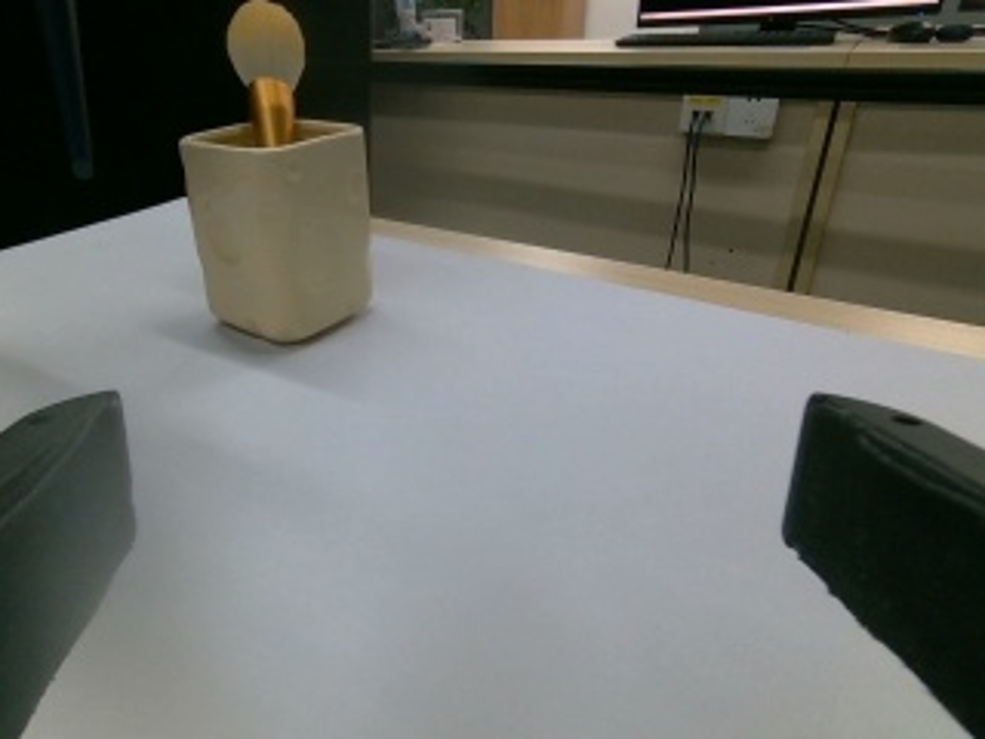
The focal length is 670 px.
In camera coordinates, the cream square cup has a depth of 33.2 cm.
The true width of the cream square cup is 9.6 cm.
